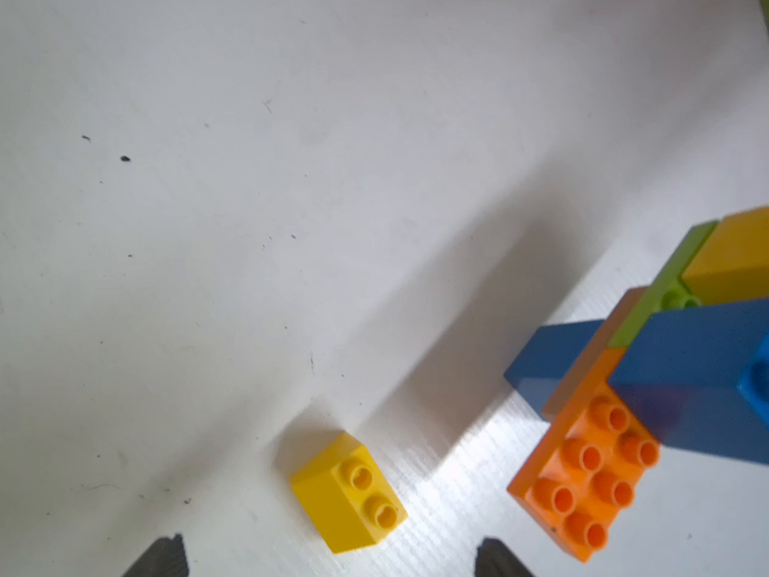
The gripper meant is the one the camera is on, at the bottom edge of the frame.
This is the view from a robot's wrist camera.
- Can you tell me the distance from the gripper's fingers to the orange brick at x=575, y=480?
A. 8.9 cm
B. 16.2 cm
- A. 8.9 cm
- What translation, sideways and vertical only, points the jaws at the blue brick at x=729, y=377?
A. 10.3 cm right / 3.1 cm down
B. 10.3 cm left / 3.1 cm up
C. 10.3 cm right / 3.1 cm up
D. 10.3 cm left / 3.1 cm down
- C. 10.3 cm right / 3.1 cm up
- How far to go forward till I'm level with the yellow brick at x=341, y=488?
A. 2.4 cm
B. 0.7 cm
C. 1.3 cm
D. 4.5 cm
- D. 4.5 cm
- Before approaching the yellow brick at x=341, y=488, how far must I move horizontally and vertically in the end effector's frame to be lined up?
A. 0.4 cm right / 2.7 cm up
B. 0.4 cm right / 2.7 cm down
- B. 0.4 cm right / 2.7 cm down
